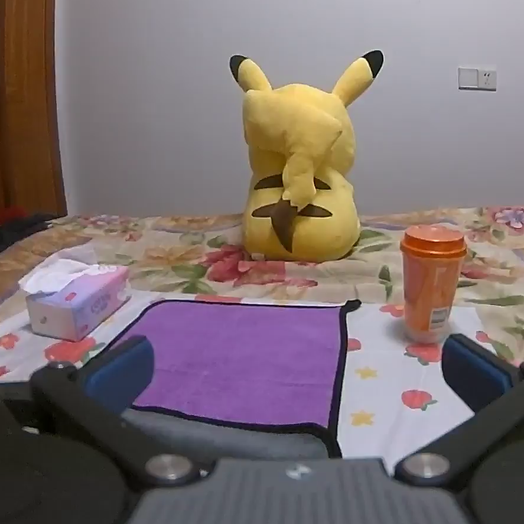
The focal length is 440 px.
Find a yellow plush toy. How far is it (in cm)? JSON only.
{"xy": [299, 132], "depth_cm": 78.2}
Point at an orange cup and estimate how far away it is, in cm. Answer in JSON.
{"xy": [433, 249], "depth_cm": 48.1}
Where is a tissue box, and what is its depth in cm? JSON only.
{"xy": [69, 313], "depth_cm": 50.3}
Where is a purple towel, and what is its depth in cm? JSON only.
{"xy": [256, 366], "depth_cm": 47.0}
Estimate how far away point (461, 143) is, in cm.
173.3
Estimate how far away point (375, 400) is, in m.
0.409
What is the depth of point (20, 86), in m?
1.593
